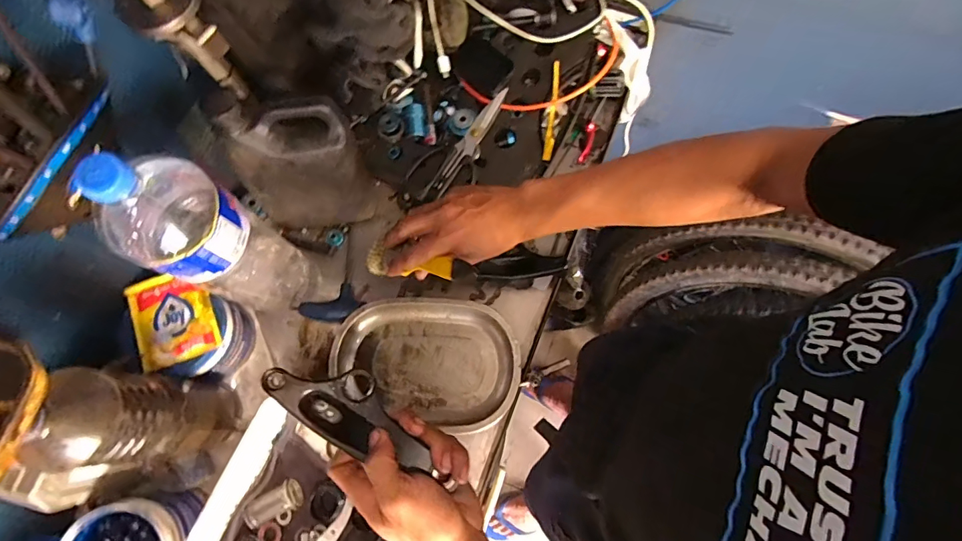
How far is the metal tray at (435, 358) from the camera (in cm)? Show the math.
Opposite edges: (328, 368), (520, 368)
Real span across the line of sight ≈ 23.4 cm
Span in pixels = 520 - 328 = 192 px
Focal length ≈ 460 px
Distance = focal length · real span / span in pixels = 460 · 23.4 / 192 = 56.1 cm
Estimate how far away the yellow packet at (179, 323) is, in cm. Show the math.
Opposite edges: (161, 275), (184, 362)
Real span across the line of sight ≈ 9.5 cm
Span in pixels = √((184 - 161)² + (362 - 275)²) = 90 px
Distance = focal length · real span / span in pixels = 460 · 9.5 / 90 = 48.6 cm
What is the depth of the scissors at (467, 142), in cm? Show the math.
Opposite edges: (507, 89), (422, 202)
Real span across the line of sight ≈ 17.5 cm
Span in pixels = √((507 - 422)² + (202 - 89)²) = 141 px
Distance = focal length · real span / span in pixels = 460 · 17.5 / 141 = 57.1 cm
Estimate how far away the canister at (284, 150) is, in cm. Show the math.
Opposite edges: (209, 96), (374, 213)
Real span across the line of sight ≈ 23.6 cm
Span in pixels = √((374 - 209)² + (213 - 96)²) = 202 px
Distance = focal length · real span / span in pixels = 460 · 23.6 / 202 = 53.7 cm
